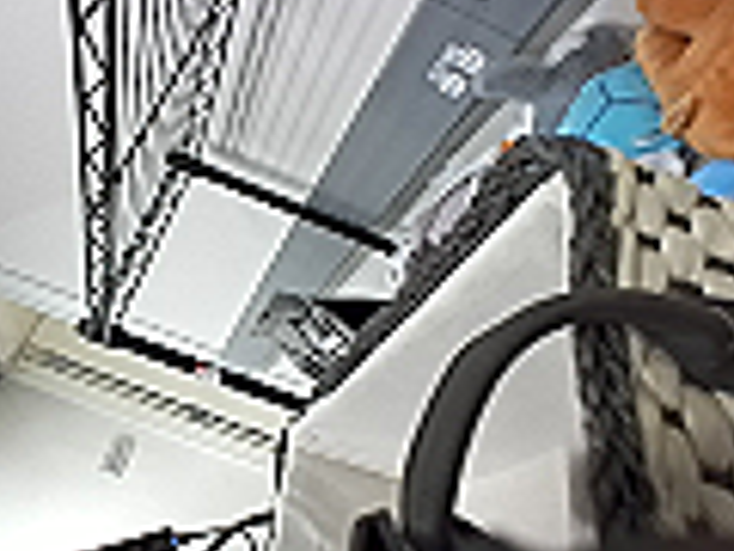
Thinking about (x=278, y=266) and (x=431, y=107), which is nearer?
(x=431, y=107)

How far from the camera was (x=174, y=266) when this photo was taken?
1258 millimetres

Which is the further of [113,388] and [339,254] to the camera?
[113,388]

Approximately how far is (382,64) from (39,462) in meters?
2.582

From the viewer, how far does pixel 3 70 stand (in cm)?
85.3

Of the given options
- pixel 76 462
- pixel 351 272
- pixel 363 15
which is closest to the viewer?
pixel 363 15

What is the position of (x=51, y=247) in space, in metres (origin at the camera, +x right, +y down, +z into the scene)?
(-0.814, -0.071, 1.315)

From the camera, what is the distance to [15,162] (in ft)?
3.458

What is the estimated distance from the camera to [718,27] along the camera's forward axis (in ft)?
1.128

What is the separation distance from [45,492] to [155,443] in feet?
1.732

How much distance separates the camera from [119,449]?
8.360 feet

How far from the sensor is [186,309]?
56.41 inches

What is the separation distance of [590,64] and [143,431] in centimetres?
266.0

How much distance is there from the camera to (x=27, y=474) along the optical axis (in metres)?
2.363

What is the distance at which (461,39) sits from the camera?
0.616 m

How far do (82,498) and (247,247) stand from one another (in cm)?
203.6

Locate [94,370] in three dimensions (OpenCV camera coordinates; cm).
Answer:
(-132.2, 46.1, 248.5)
